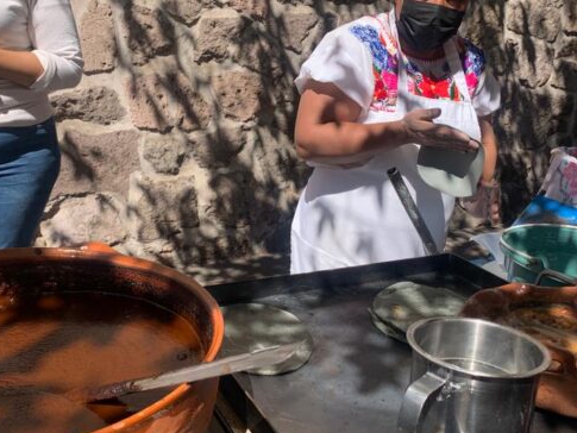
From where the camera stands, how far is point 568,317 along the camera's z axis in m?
1.18

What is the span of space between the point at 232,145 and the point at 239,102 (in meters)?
0.21

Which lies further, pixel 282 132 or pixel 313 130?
pixel 282 132

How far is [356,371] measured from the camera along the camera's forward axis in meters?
1.07

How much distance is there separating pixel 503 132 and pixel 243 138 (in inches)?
70.1

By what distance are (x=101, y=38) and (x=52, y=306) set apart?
202 centimetres

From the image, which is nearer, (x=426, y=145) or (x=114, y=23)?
(x=426, y=145)

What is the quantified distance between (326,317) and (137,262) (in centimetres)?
42

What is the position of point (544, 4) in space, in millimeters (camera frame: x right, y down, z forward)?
(1499, -1246, 3839)

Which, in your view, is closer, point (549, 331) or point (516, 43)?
point (549, 331)

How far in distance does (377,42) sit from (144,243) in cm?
174

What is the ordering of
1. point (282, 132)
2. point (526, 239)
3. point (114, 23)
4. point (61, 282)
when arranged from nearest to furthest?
point (61, 282) < point (526, 239) < point (114, 23) < point (282, 132)

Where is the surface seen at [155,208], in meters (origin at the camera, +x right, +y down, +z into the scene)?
(-0.63, -0.04, 3.05)

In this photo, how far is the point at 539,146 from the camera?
416cm

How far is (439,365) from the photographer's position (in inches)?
31.4

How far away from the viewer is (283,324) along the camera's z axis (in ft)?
3.86

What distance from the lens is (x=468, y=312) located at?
1.11 metres

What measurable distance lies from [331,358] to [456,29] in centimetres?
106

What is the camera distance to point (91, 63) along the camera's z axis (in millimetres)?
2749

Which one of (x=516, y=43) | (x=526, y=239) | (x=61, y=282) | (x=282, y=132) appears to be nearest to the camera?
(x=61, y=282)

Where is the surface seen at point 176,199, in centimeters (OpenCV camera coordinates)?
(-54, -8, 309)

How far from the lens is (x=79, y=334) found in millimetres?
916

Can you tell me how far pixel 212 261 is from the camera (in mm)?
3273
